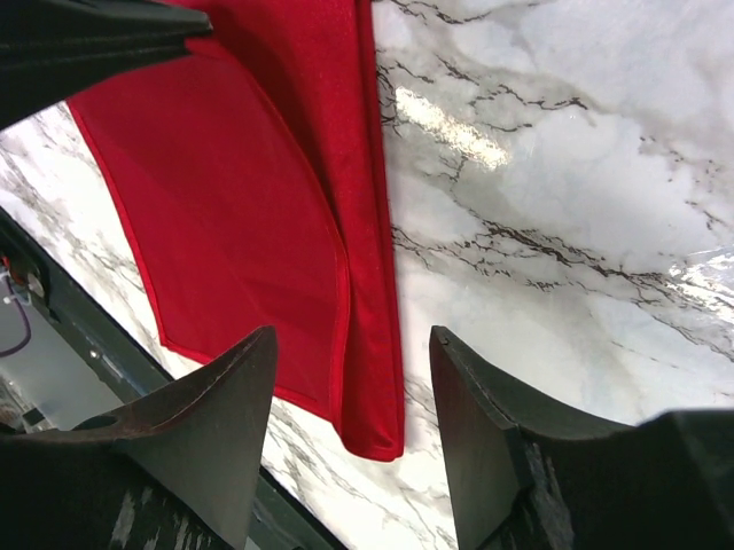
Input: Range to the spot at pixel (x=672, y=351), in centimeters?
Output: 15.1 cm
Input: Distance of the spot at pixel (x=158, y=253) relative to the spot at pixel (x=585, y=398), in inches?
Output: 11.1 in
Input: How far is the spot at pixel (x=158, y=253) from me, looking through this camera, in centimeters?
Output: 31.8 cm
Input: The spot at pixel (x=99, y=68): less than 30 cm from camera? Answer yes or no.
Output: yes
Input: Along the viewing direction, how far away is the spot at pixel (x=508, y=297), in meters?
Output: 0.178 m
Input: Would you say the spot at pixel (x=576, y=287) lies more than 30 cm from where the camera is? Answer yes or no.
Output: no
